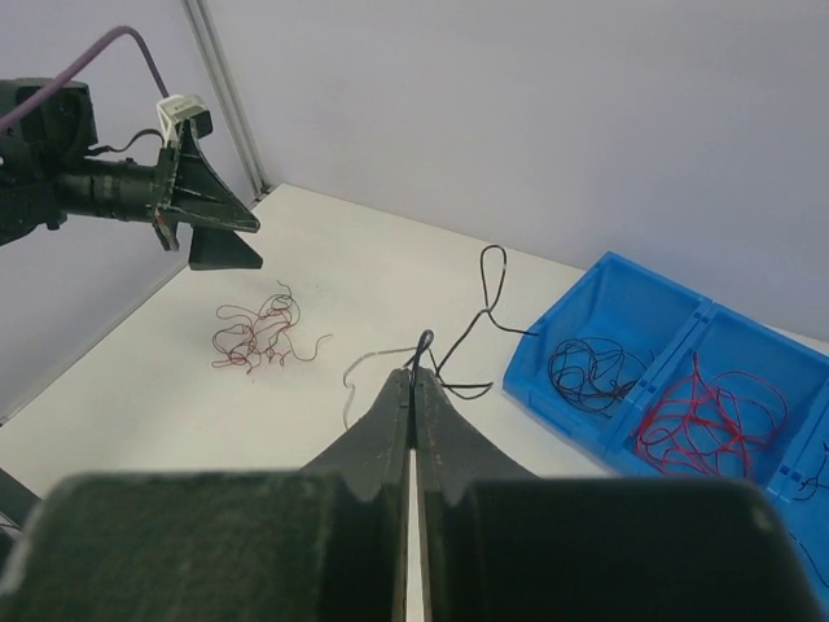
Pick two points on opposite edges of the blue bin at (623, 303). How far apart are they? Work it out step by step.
True size ≈ 25.3 cm
Edges: (543, 422), (652, 272)
Apparent size = √((652 − 543)² + (422 − 272)²) = 185 px
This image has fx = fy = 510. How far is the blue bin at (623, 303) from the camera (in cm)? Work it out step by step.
Distance = focal length × true size / apparent size = 510 × 25.3 / 185 = 69.7 cm
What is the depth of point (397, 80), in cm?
78.3
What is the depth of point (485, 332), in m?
0.778
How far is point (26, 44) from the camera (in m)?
0.678
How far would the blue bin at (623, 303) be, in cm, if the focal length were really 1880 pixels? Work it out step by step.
Distance = focal length × true size / apparent size = 1880 × 25.3 / 185 = 257.1 cm
